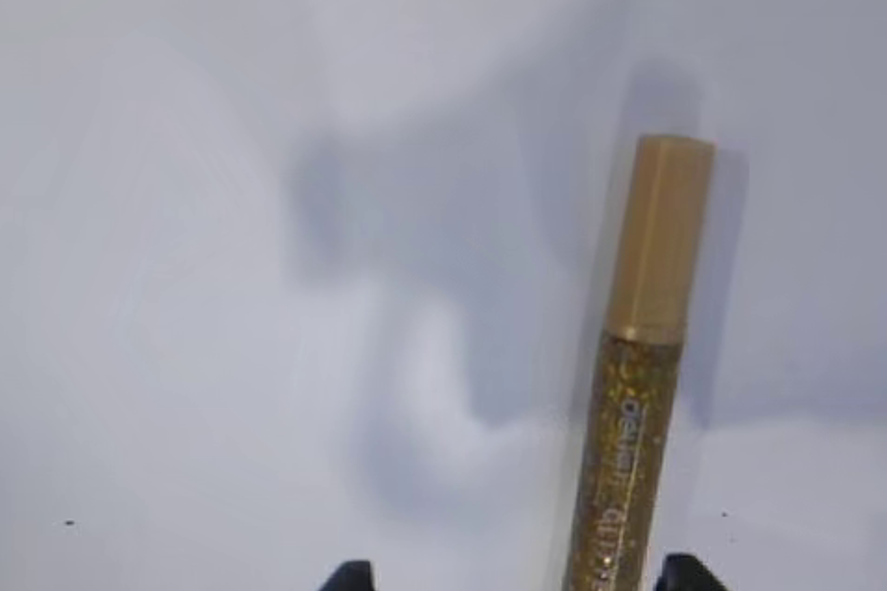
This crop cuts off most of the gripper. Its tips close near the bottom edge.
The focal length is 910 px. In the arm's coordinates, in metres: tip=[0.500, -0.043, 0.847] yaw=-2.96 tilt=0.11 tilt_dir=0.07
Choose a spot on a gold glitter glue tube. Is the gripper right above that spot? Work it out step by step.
Gold glitter glue tube: at (642, 335)
Where the gripper would land: (537, 411)
Offset right in the image ≈ 0.018 m
Offset up in the image ≈ 0.020 m
Image right, in the arm's axes = (cos(yaw), sin(yaw)) = (cos(-2.96), sin(-2.96)) = (-0.984, -0.181)
Image up, in the arm's axes = (-sin(yaw), cos(yaw)) = (0.181, -0.984)
Move = offset right × image right + offset up × image up = 0.018 × (-0.984, -0.181) + 0.020 × (0.181, -0.984) = (-0.014, -0.023) m
Goal = tip + move = (0.500, -0.043) + (-0.014, -0.023) = (0.486, -0.066) m
Length of the move = √((-0.014)² + (-0.023)²) = 0.027 m
Lined up (within 0.02 m)? 0.027 ≥ 0.02, so no
